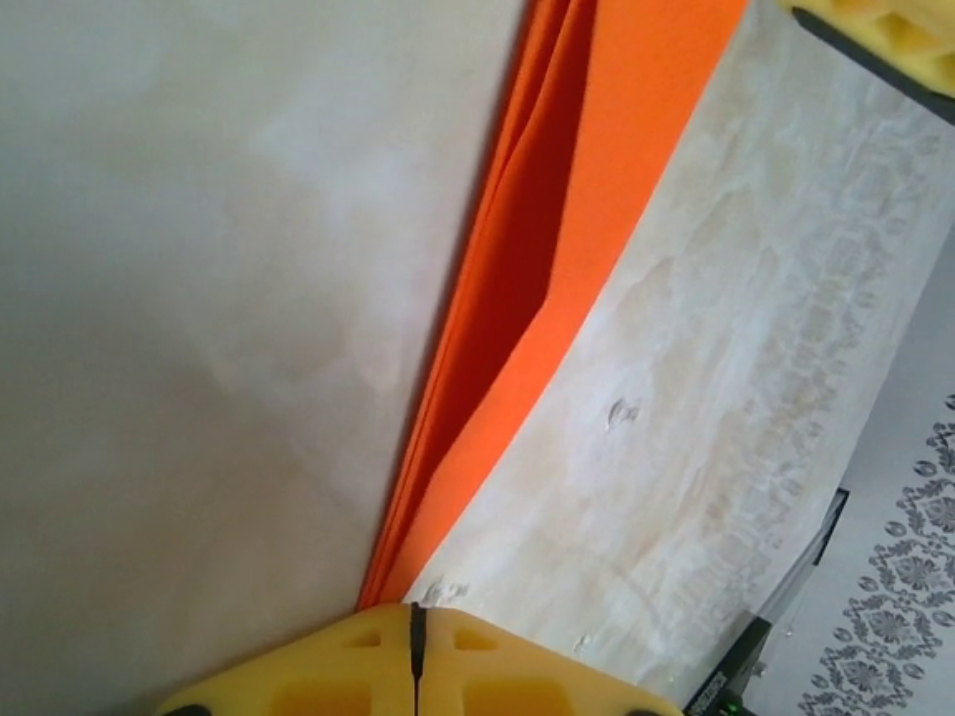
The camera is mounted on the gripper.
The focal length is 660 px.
Left/right offset of the thin bright orange paper sheet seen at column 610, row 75 with respect to the end effector, in centimeters? Just the number. Positive means right.

2.4

How far to go forward till I'm level with the thin bright orange paper sheet, in centimeters? Just the number.

2.3

